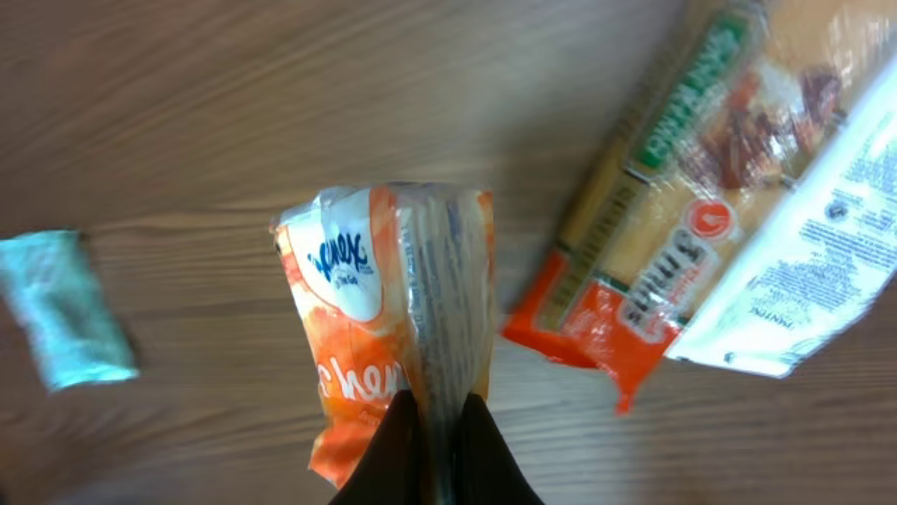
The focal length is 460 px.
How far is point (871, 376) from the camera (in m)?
0.25
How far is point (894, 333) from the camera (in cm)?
23.7
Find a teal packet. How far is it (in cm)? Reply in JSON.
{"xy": [48, 281], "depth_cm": 33.7}
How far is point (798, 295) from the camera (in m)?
0.22
